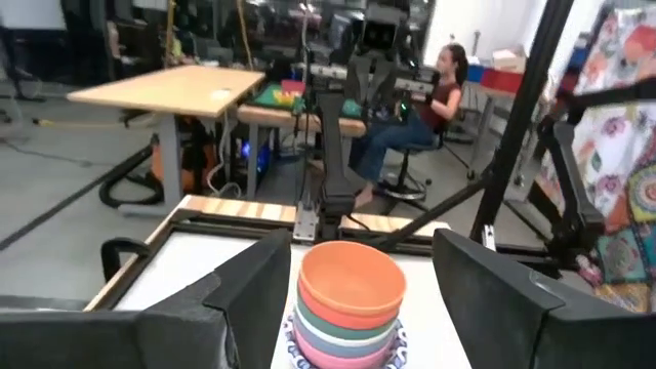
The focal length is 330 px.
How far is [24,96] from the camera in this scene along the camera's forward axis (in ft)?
12.634

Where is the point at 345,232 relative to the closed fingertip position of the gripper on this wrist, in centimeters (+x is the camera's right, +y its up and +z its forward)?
(2.8, -9.4, 72.2)

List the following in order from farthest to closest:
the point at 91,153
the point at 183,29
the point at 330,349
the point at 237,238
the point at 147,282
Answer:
the point at 183,29 → the point at 91,153 → the point at 237,238 → the point at 147,282 → the point at 330,349

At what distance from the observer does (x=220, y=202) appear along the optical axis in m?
0.922

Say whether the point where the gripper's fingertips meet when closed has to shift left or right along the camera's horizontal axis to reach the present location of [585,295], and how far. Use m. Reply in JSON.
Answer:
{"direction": "right", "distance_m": 0.039}

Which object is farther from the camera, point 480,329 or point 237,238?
point 237,238

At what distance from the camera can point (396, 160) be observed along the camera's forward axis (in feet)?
12.388

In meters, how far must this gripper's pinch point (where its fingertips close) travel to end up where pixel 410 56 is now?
0.430

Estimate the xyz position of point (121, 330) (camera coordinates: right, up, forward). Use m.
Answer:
(-0.023, -0.015, 0.035)

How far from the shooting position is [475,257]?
82 mm

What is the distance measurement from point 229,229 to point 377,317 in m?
0.504

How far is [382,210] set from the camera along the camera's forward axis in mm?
2792

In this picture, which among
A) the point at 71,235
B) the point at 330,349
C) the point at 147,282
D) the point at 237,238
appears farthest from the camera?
the point at 71,235

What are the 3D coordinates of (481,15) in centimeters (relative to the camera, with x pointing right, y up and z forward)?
(184.8, 210.2, 404.2)

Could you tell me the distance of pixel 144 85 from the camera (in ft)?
6.875

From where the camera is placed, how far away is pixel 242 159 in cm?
285.9

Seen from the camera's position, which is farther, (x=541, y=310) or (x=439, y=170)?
(x=439, y=170)

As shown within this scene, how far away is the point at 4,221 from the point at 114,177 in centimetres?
76.7

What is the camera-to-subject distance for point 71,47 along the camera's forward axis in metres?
3.877

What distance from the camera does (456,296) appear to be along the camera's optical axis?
8.9cm

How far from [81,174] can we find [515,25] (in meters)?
4.918

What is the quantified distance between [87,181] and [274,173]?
1.541 meters

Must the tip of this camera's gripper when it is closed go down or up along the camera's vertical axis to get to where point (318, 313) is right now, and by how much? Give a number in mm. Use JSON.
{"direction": "down", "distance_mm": 134}

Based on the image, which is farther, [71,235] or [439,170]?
[439,170]

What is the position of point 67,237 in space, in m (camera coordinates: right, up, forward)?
(-1.626, -0.310, 2.024)

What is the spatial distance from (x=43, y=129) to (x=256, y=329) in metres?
4.586

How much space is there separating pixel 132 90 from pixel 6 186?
1412 mm
